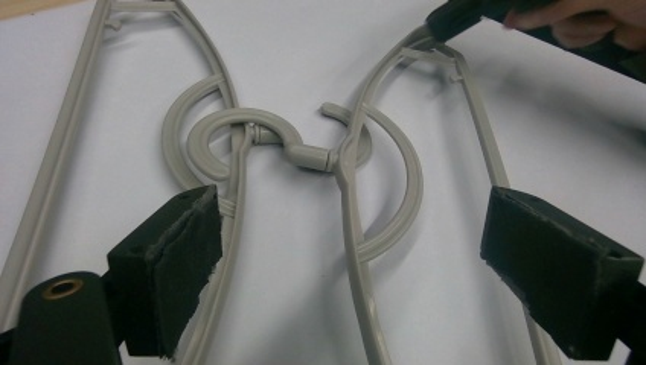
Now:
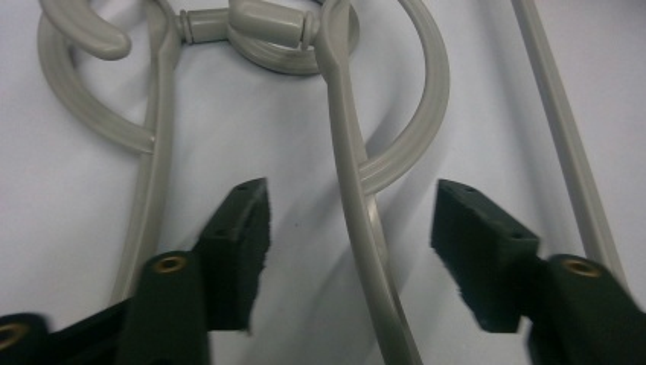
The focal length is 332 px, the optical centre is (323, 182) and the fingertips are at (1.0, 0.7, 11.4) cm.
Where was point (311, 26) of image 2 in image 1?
[332, 158]
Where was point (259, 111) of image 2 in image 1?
[300, 195]
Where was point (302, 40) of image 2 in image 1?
[326, 167]
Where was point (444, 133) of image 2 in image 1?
[417, 222]
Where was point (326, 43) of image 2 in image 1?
[341, 169]
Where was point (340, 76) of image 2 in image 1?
[349, 190]
